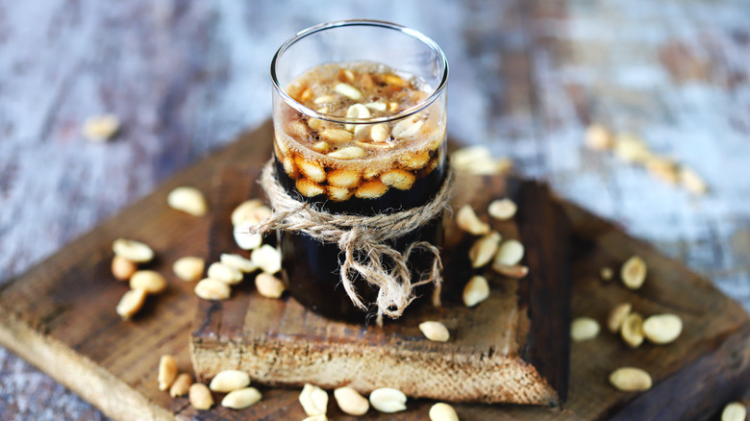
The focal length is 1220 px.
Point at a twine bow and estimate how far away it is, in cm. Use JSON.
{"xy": [364, 243], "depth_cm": 46.7}
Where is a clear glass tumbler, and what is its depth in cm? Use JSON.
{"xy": [355, 141], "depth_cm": 45.1}
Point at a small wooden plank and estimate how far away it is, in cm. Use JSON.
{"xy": [399, 343], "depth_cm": 49.3}
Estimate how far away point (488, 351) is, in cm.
49.0
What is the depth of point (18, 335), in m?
0.547
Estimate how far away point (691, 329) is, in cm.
54.2
